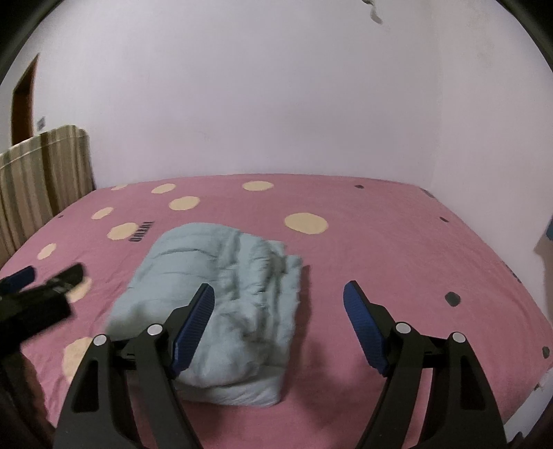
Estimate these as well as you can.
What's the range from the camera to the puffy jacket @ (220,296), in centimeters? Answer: 22.0 centimeters
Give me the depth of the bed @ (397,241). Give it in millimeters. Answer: 436 millimeters
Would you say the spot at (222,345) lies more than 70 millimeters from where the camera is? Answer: yes
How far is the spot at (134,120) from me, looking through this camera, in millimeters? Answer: 709 millimeters
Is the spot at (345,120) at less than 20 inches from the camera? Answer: no
